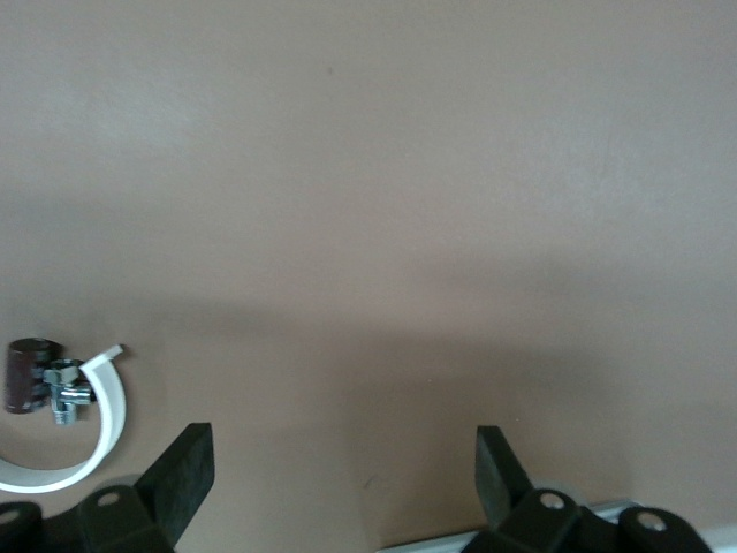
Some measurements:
Question: What lateral offset separates the white curved strip @ (x=113, y=413) from the gripper's fingertips in m? A rough figure will do. Tell me briefly.
Answer: Measured left/right from the fingertips, the white curved strip @ (x=113, y=413) sits 0.22 metres left.

Question: Give me the range from the camera to the white curved strip @ (x=113, y=413). Measure in m. A rough figure will do. Tell me briefly.
Answer: In camera coordinates, the white curved strip @ (x=113, y=413) has a depth of 0.40 metres.

